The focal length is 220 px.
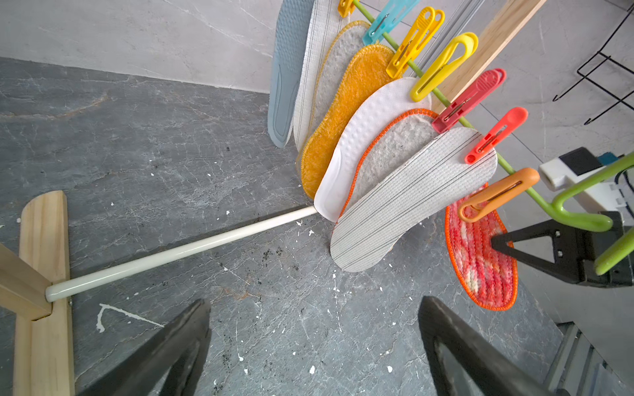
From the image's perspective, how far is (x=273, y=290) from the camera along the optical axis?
293 mm

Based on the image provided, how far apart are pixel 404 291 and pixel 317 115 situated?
30.5 centimetres

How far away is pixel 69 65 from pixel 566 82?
38.36 inches

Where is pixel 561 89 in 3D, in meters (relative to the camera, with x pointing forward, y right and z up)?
(0.501, 0.556, 0.211)

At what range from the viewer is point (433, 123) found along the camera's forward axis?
7.82 inches

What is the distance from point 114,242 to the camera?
0.828 ft

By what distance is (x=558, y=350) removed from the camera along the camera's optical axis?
17.66 inches

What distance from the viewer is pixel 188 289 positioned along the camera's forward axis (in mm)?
256

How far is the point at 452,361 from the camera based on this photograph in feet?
0.245

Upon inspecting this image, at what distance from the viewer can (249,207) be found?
13.70 inches

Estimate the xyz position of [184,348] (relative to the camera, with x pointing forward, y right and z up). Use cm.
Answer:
(7.3, -4.3, -4.9)

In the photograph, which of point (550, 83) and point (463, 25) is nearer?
point (550, 83)

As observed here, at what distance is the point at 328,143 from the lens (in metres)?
0.293

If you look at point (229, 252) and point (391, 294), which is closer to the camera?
point (229, 252)

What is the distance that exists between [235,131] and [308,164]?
7.22 inches

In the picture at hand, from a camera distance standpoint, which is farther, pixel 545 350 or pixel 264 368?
pixel 545 350

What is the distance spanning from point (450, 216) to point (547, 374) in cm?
38.4
